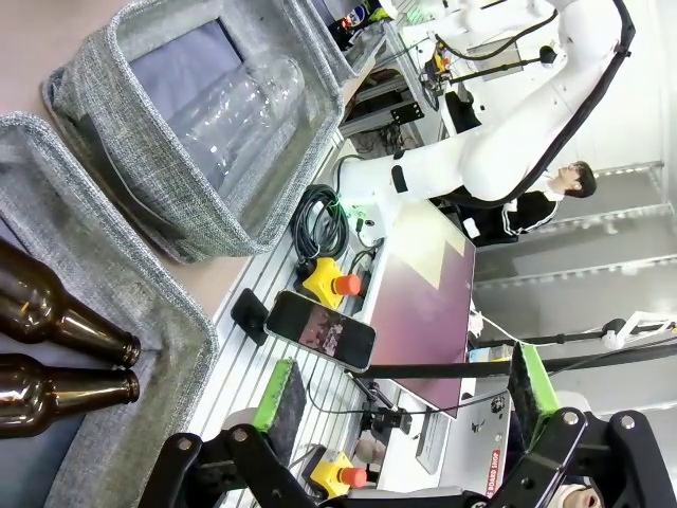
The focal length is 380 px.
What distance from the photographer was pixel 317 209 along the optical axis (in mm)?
752

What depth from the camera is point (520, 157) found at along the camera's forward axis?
619 millimetres

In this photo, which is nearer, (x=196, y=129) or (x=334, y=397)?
(x=196, y=129)

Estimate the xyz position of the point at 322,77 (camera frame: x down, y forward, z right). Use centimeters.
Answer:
(-22.9, 44.6, -2.1)

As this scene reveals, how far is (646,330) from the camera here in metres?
1.025

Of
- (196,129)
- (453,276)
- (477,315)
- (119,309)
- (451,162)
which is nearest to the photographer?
(119,309)

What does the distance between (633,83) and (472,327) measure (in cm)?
272.7

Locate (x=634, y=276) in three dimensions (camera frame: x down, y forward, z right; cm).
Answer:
(13.0, 232.1, 226.3)

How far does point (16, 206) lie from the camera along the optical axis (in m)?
0.197

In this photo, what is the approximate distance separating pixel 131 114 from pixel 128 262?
3.88 inches

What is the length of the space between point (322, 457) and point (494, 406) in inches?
20.30

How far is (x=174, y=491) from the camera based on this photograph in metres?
0.074

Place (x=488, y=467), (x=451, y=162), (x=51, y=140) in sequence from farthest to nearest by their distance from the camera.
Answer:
1. (x=488, y=467)
2. (x=451, y=162)
3. (x=51, y=140)

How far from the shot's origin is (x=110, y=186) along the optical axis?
25.6cm

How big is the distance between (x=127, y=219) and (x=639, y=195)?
3.720m

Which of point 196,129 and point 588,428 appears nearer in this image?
point 588,428

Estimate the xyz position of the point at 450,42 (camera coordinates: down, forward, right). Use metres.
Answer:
(-1.181, 1.799, 0.606)

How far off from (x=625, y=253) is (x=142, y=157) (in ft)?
10.781

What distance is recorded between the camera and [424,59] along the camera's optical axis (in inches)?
65.97

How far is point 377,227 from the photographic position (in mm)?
856

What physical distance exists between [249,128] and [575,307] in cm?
289.4

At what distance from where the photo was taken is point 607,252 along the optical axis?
8.421 feet

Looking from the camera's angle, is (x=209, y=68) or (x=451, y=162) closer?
(x=209, y=68)
